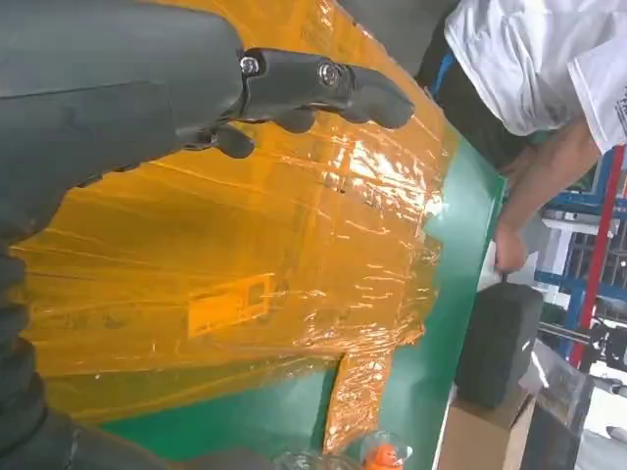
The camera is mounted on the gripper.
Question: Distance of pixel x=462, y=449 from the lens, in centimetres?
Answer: Looks like 87.1 cm.

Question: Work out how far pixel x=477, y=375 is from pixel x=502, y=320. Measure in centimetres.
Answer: Estimated: 12.1 cm.

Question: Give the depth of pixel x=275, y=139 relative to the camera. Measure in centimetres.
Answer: Pixel x=275, y=139 sits about 32.5 cm away.

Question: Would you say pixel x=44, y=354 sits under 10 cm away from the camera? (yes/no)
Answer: no

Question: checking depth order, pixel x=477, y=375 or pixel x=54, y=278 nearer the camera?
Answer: The nearer one is pixel x=54, y=278.

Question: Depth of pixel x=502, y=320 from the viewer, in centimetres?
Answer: Close to 81.4 cm.

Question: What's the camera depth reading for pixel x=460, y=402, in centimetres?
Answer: That's 88.6 cm.

